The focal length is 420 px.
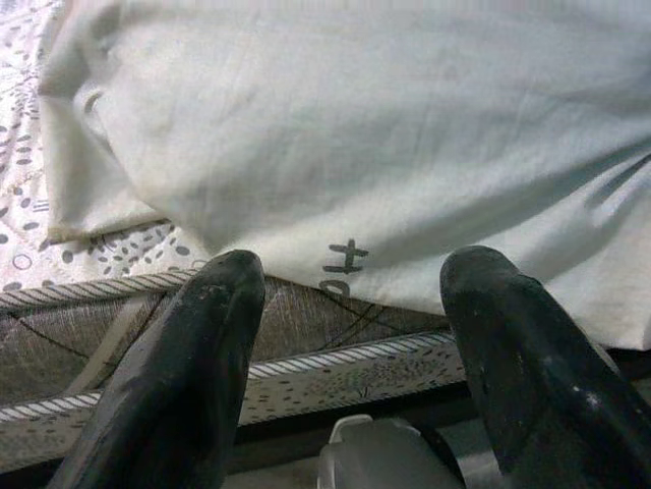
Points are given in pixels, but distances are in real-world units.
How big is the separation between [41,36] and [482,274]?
0.43m

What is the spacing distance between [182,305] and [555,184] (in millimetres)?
142

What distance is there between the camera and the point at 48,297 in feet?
0.68

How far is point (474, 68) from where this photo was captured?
0.15 meters

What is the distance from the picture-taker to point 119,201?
223mm

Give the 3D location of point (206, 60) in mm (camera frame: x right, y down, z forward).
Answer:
(-51, -78, 175)

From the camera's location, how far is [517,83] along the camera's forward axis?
14.3 centimetres

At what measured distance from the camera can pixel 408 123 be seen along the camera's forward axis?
0.515ft

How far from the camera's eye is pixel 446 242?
180 millimetres

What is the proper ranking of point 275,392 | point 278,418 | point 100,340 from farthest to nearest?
point 278,418, point 275,392, point 100,340

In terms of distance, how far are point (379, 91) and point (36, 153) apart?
23.6 centimetres

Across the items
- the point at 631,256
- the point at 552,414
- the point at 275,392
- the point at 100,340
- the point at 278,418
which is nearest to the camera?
the point at 552,414

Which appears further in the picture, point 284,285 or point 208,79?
point 284,285

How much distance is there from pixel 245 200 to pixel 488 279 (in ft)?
0.40

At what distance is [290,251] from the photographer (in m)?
0.19

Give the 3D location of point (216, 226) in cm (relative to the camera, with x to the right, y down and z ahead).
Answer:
(-5.3, -0.9, 19.5)

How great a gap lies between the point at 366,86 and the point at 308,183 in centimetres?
4.4

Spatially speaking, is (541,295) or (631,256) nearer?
(541,295)

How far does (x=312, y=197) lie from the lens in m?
0.17

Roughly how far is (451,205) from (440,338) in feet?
0.41

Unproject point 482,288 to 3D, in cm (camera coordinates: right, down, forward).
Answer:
(3.0, 0.8, 8.0)

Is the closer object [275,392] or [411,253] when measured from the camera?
[411,253]

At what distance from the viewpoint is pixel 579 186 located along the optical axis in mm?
153
